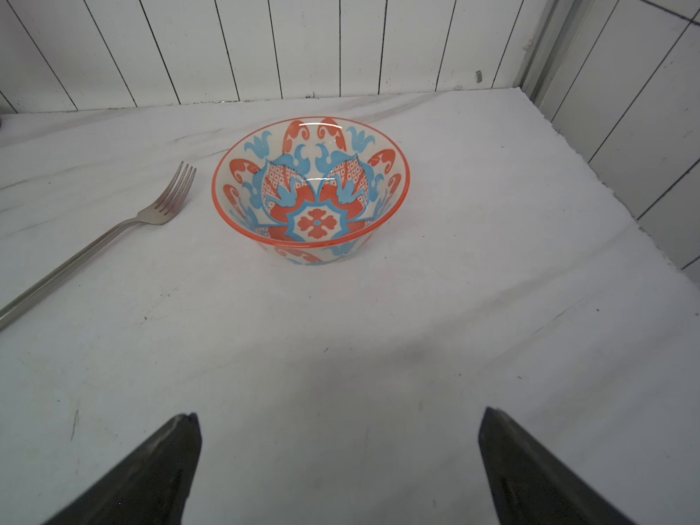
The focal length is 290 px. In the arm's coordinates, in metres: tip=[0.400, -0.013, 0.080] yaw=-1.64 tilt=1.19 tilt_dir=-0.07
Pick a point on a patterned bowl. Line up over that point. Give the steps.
Patterned bowl: pixel (308, 188)
Going straight down, the gripper lands at: (339, 466)
Error right in the image ~ -0.025 m
Error up in the image ~ 0.175 m
Image right, in the arm's axes = (cos(yaw), sin(yaw)) = (cos(-1.64), sin(-1.64)) = (-0.069, -0.998)
Image up, in the arm's axes = (-sin(yaw), cos(yaw)) = (0.998, -0.069)
Move = error right * image right + error up * image up = -0.025 * (-0.069, -0.998) + 0.175 * (0.998, -0.069) = (0.176, 0.013) m
Target = tip + move = (0.400, -0.013) + (0.176, 0.013) = (0.576, 0.000) m
Length of the move = sqrt(0.176**2 + 0.013**2) = 0.176 m
Lined up before moving (within 0.02 m)? 0.176 >= 0.02, so no
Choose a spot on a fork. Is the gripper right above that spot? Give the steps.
Fork: pixel (162, 210)
Going straight down, the gripper lands at: (339, 466)
Error right in the image ~ -0.145 m
Error up in the image ~ 0.162 m
Image right, in the arm's axes = (cos(yaw), sin(yaw)) = (cos(-1.64), sin(-1.64)) = (-0.069, -0.998)
Image up, in the arm's axes = (-sin(yaw), cos(yaw)) = (0.998, -0.069)
Move = error right * image right + error up * image up = -0.145 * (-0.069, -0.998) + 0.162 * (0.998, -0.069) = (0.172, 0.134) m
Target = tip + move = (0.400, -0.013) + (0.172, 0.134) = (0.572, 0.121) m
Length of the move = sqrt(0.172**2 + 0.134**2) = 0.218 m
Lined up (within 0.02 m)? 0.218 >= 0.02, so no
